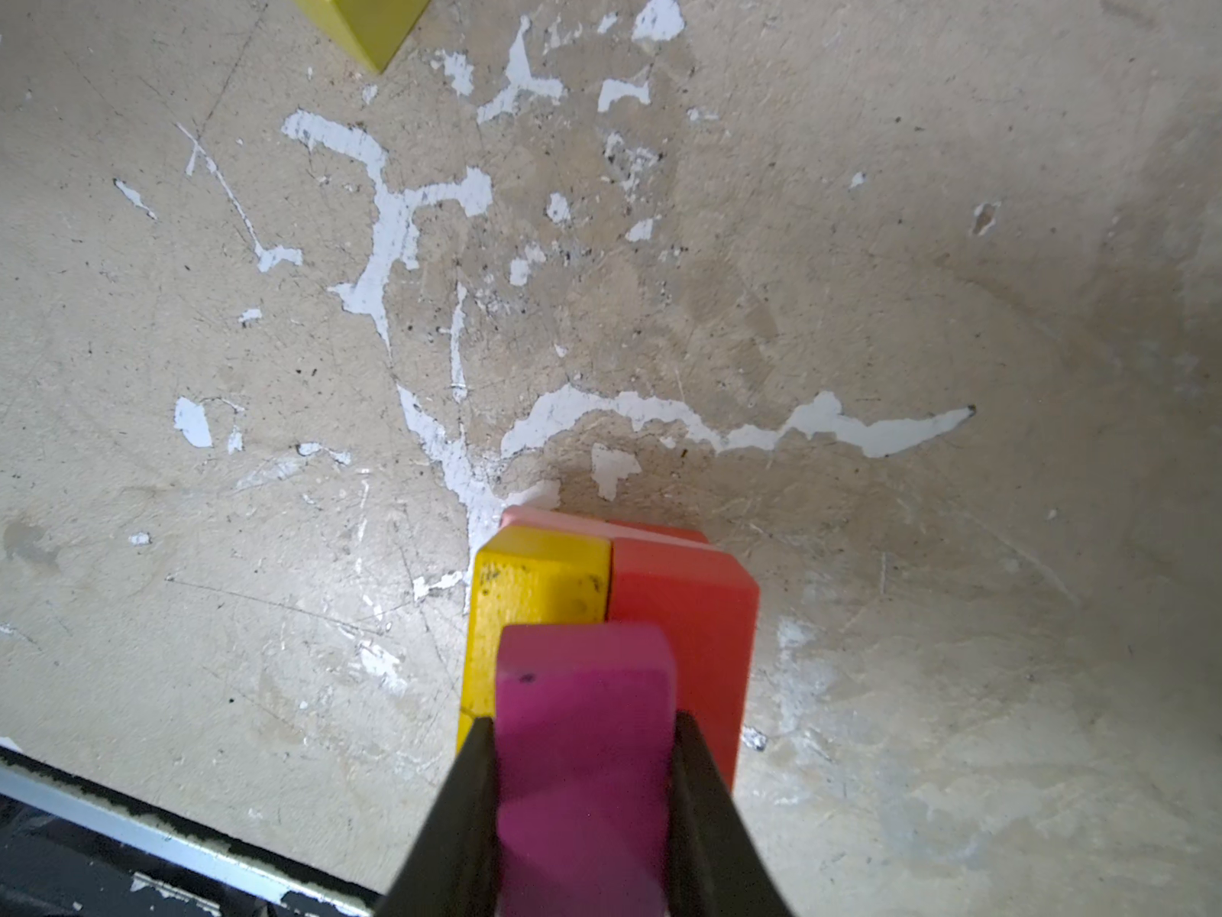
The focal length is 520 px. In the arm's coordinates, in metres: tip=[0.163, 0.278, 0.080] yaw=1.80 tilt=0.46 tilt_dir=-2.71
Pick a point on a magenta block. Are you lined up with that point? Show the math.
Magenta block: at (585, 715)
Spot straight below the gripper: (566, 752)
Gap right in the image ~ 0.004 m
Gap up in the image ~ 0.013 m
Image right, in the arm's axes = (cos(yaw), sin(yaw)) = (cos(1.80), sin(1.80)) = (-0.227, 0.974)
Image up, in the arm's axes = (-sin(yaw), cos(yaw)) = (-0.974, -0.227)
Move = gap right * image right + gap up * image up = 0.004 * (-0.227, 0.974) + 0.013 * (-0.974, -0.227) = (-0.014, 0.001) m
New position = tip + move = (0.163, 0.278) + (-0.014, 0.001) = (0.149, 0.279) m
Distance to move = sqrt((-0.014)**2 + 0.001**2) = 0.014 m
Lined up (within 0.02 m)? 0.014 < 0.02, so yes
